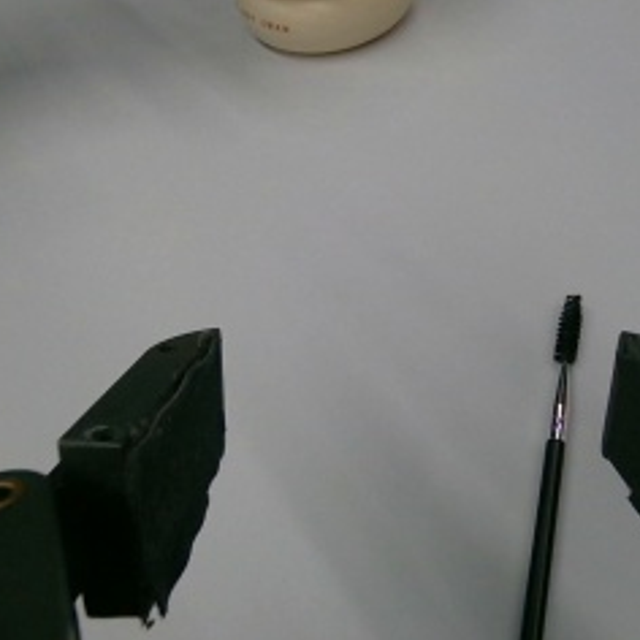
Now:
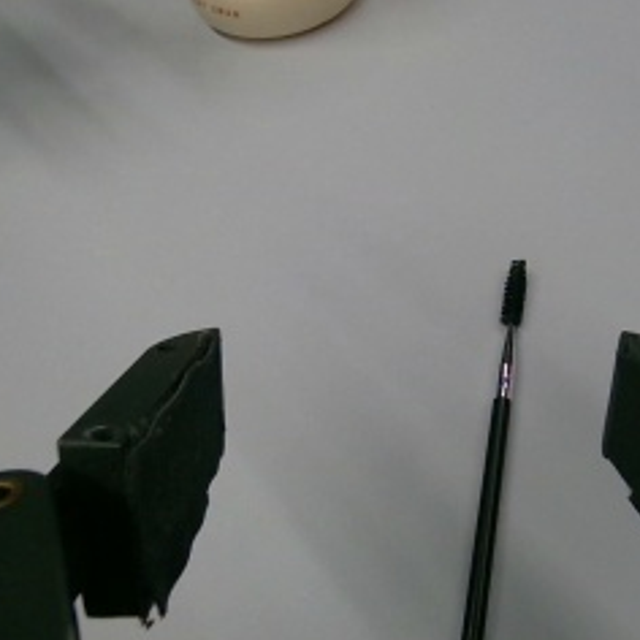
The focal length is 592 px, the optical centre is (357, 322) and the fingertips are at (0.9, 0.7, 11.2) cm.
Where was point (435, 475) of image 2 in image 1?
[462, 497]
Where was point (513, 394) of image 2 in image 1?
[568, 436]
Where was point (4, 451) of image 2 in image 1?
[27, 454]
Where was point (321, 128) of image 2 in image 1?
[369, 147]
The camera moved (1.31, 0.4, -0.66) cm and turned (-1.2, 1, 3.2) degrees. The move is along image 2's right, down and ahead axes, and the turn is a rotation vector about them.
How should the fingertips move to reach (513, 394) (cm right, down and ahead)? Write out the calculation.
In image 1: (568, 436)
Lens distortion: small
Corrected for the turn = (568, 436) rotated by (1.2, -1, -3.2) degrees = (561, 411)
Shift in x = 561 - 513 = 48 px
Pixels from centre = 561 - 357 = 204 px
Depth = (focal length · move right - pixels from centre · move ahead) / shift = (592 · 1.31 - 204 · (-0.66)) / 48 = (775.52 - (-134.64)) / 48 = 910.16 / 48 = 19.0 cm
Right of the camera = (x - centre x) · depth / focal length = (513 - 357) · 19.0 / 592 = 5.0 cm
Down from the camera = (y - centre y) · depth / focal length = (394 - 322) · 19.0 / 592 = 2.3 cm
From the fingertips = (right, down, depth) - fingertips = (5.0, 2.3, 19.0) - (0.9, 0.7, 11.2) = (4.1, 1.6, 7.8) cm
Between the fingers? no
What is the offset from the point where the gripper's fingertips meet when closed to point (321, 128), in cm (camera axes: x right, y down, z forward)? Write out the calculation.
In image 1: (369, 147)
Lens distortion: small
Corrected for the turn = (369, 147) rotated by (1.2, -1, -3.2) degrees = (349, 133)
Shift in x = 349 - 321 = 28 px
Pixels from centre = 349 - 357 = -8 px
Depth = (focal length · move right - pixels from centre · move ahead) / shift = (592 · 1.31 - (-8) · (-0.66)) / 28 = (775.52 - 5.28) / 28 = 770.24 / 28 = 27.5 cm
Right of the camera = (x - centre x) · depth / focal length = (321 - 357) · 27.5 / 592 = -1.7 cm
Down from the camera = (y - centre y) · depth / focal length = (128 - 322) · 27.5 / 592 = -9.0 cm
From the fingertips = (right, down, depth) - fingertips = (-1.7, -9.0, 27.5) - (0.9, 0.7, 11.2) = (-2.6, -9.7, 16.3) cm
Between the fingers? no
